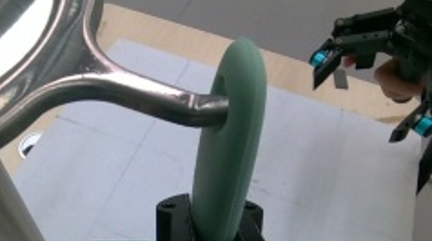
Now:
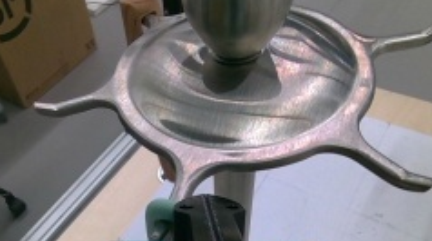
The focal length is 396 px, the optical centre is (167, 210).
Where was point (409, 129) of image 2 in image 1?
[281, 89]
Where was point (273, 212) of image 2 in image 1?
[147, 186]
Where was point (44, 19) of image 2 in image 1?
out of view
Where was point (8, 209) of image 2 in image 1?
out of view
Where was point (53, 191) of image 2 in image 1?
out of view
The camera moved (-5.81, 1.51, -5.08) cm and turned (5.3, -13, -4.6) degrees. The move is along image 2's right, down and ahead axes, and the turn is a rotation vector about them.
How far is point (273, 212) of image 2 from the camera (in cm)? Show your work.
Same point in image 1: (147, 186)
Lens distortion: small
Without the rotation = (147, 186) rotated by (-5.3, 13, 4.6) degrees = (238, 225)
Parallax in x = 238 - 273 = -35 px
Pixels from centre = 238 - 167 = 71 px
Depth = (focal length * move right - pixels from centre * move ahead) / parallax = (396 * (-5.81) - 71 * (-5.08)) / (-35) = (-2300.76 - (-360.68)) / (-35) = -1940.08 / (-35) = 55.4 cm
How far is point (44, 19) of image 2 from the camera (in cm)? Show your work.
Same point in image 1: out of view, so can't triangulate
Estimated depth: about 160.0 cm
